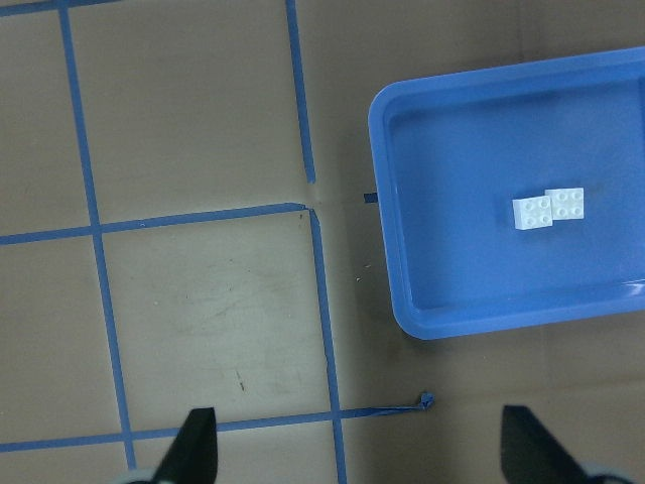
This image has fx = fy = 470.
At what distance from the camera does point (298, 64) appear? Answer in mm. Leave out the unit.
496
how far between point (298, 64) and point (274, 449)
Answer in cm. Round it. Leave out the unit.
43
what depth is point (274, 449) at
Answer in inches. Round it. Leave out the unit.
21
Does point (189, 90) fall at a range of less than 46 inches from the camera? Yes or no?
Yes
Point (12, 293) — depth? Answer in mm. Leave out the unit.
523
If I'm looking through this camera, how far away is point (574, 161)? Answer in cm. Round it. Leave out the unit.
50
